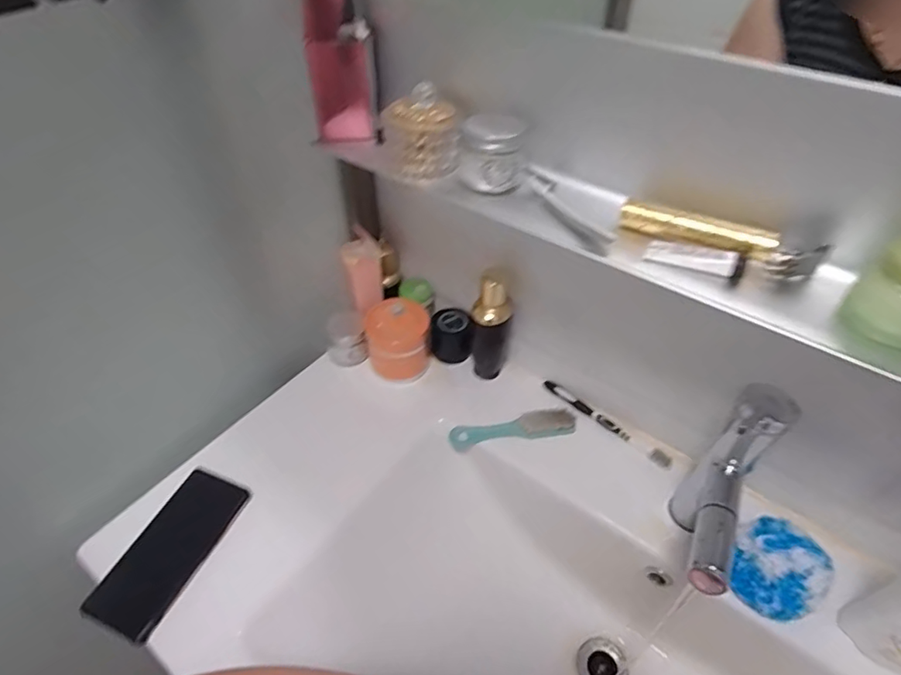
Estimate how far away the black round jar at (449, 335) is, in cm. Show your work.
Edge pixels: (451, 307), (451, 364)
Physical span parallel to the image plane ≈ 8.2 cm
Span in pixels = 364 - 307 = 57 px
Focal length ≈ 530 px
Depth = focal length · physical span / span in pixels = 530 · 8.2 / 57 = 76.2 cm
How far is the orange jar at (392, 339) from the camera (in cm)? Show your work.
Edge pixels: (396, 297), (396, 382)
Physical span parallel to the image plane ≈ 11.7 cm
Span in pixels = 382 - 297 = 85 px
Depth = focal length · physical span / span in pixels = 530 · 11.7 / 85 = 73.0 cm
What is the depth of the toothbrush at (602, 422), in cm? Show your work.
Edge pixels: (544, 381), (671, 466)
Physical span parallel to the image plane ≈ 19.7 cm
Span in pixels = √((671 - 544)² + (466 - 381)²) = 153 px
Depth = focal length · physical span / span in pixels = 530 · 19.7 / 153 = 68.2 cm
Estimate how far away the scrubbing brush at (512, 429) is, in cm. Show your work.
Edge pixels: (449, 440), (575, 418)
Physical span parallel to the image plane ≈ 16.5 cm
Span in pixels = √((575 - 449)² + (440 - 418)²) = 128 px
Depth = focal length · physical span / span in pixels = 530 · 16.5 / 128 = 68.3 cm
